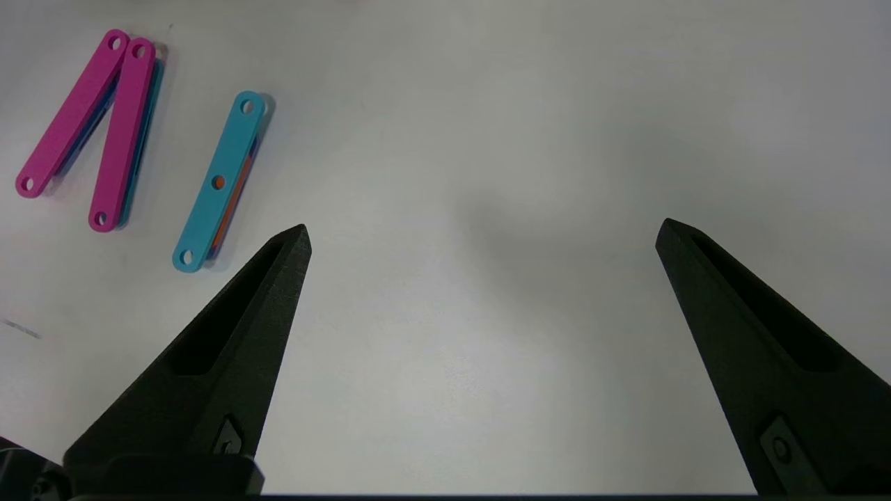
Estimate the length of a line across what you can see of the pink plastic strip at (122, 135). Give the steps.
Physical span ≈ 12.9 cm
Edge pixels: (101, 232), (144, 38)
Span in pixels = sqrt((144 - 101)^2 + (232 - 38)^2) = 199 px
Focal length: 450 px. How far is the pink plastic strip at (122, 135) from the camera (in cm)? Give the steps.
Depth = focal length * physical span / span in pixels = 450 * 12.9 / 199 = 29.2 cm
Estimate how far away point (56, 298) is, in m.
0.307
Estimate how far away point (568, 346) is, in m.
0.247
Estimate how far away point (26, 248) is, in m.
0.314
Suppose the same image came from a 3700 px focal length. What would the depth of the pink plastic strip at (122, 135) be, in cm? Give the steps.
Depth = focal length * physical span / span in pixels = 3700 * 12.9 / 199 = 239.8 cm
